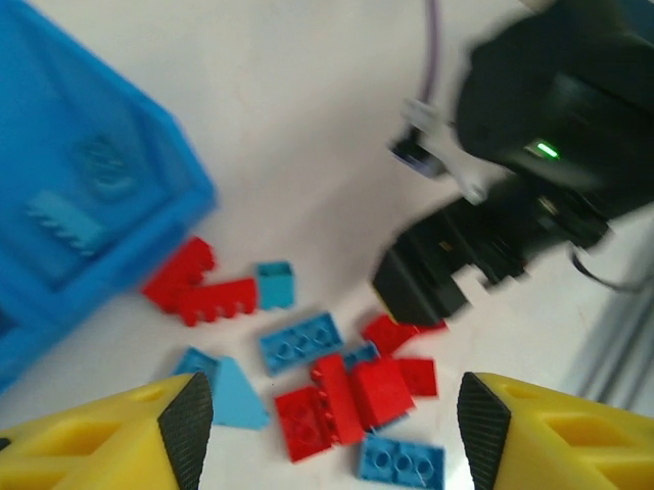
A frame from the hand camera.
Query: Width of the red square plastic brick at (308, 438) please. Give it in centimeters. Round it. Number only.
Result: 3
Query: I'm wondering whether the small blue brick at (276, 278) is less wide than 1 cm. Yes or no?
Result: No
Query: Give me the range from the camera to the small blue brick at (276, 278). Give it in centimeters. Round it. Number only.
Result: 34
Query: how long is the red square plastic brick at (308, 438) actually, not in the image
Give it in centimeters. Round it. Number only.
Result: 5
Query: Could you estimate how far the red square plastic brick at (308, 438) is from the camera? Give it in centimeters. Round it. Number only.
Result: 29
